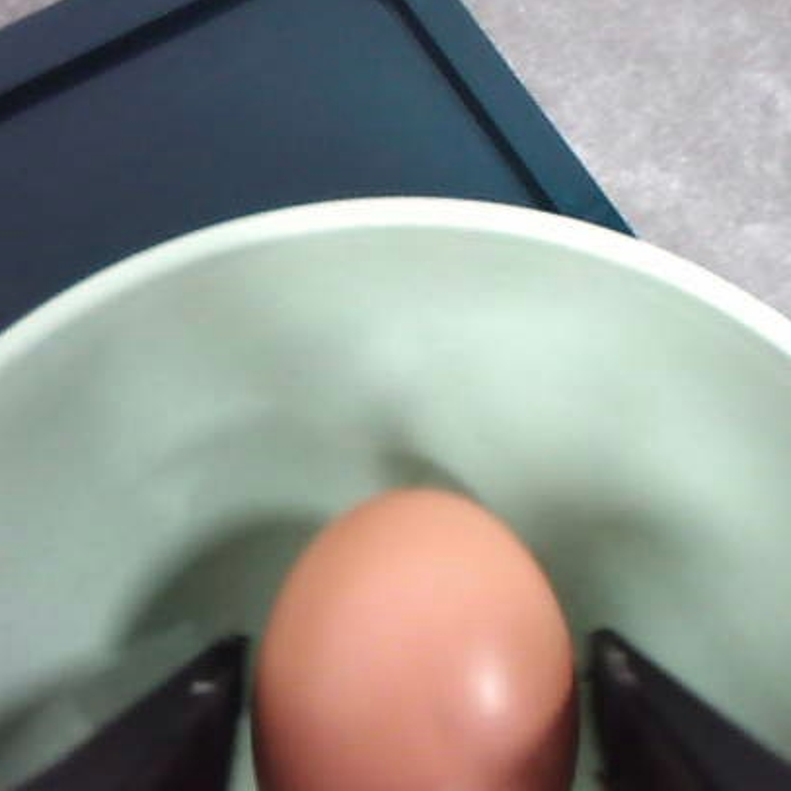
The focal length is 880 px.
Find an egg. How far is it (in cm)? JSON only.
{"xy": [415, 712], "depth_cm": 9.7}
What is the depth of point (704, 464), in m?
0.120
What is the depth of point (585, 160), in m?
0.178
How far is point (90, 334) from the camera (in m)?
0.097
